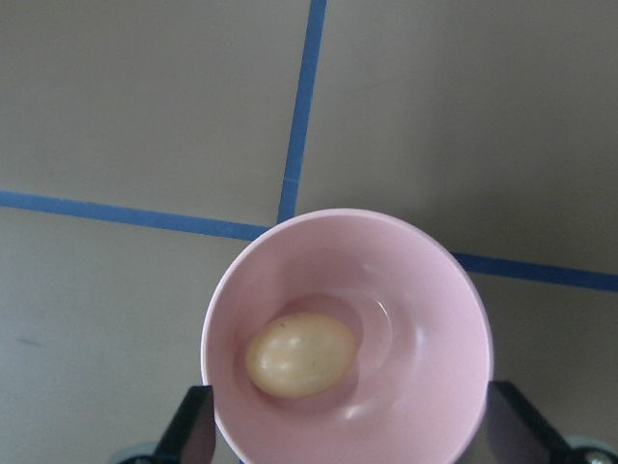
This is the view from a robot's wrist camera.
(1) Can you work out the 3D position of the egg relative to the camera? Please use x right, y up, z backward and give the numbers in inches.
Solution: [-0.2, -2.5, -9.1]
